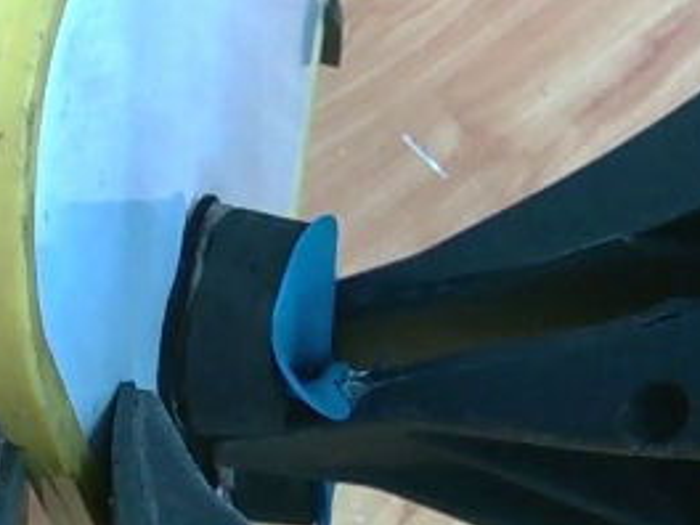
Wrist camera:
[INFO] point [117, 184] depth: 0.14 m.
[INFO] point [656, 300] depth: 0.17 m.
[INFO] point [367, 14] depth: 0.53 m.
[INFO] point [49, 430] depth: 0.11 m.
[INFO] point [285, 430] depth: 0.18 m.
